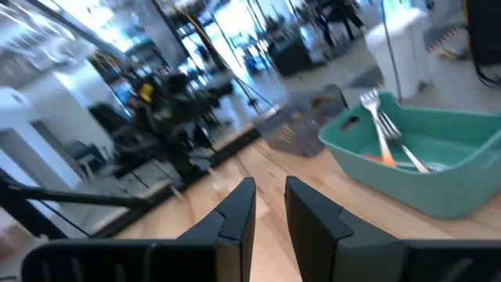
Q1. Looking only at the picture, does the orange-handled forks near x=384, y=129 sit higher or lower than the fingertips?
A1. higher

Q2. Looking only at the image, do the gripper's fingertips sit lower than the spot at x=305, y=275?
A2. no

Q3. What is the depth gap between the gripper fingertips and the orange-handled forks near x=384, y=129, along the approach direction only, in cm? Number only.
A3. 28.9

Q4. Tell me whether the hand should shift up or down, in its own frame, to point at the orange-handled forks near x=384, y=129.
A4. down

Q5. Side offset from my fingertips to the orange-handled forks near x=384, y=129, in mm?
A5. 206 to the right

